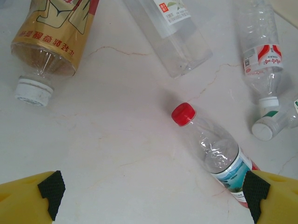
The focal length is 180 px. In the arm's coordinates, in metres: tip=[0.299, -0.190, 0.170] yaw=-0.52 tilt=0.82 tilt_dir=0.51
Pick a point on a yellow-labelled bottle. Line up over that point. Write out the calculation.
Yellow-labelled bottle: at (51, 37)
Going straight down, the gripper lands at: (92, 165)
Gap right in the picture: about -0.057 m
Gap up in the picture: about 0.118 m
Picture right, in the arm's axes = (cos(yaw), sin(yaw)) = (cos(-0.52), sin(-0.52)) = (0.868, -0.497)
Picture up, in the arm's axes = (-sin(yaw), cos(yaw)) = (0.497, 0.868)
Move = gap right * picture right + gap up * picture up = -0.057 * (0.868, -0.497) + 0.118 * (0.497, 0.868) = (0.009, 0.131) m
New position = tip + move = (0.299, -0.190) + (0.009, 0.131) = (0.308, -0.059) m
Distance to move = sqrt(0.009^2 + 0.131^2) = 0.131 m
Lined up to begin with (within 0.02 m)? 0.131 >= 0.02, so no
